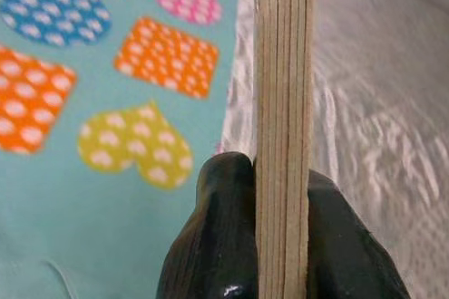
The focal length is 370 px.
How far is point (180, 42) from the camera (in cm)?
58.2
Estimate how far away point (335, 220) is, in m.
0.07
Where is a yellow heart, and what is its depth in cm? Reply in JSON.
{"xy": [116, 138], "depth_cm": 42.3}
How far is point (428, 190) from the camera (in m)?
0.63
